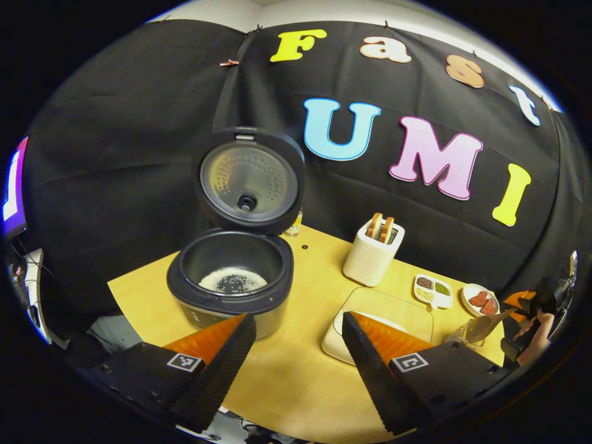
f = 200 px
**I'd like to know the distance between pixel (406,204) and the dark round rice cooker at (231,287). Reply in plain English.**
It comes to 0.698 m.

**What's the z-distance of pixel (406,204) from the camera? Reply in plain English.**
Close to 0.697 m.

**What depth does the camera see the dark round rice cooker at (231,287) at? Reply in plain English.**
About 0.400 m from the camera.

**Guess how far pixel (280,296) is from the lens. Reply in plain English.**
About 0.291 m from the camera.

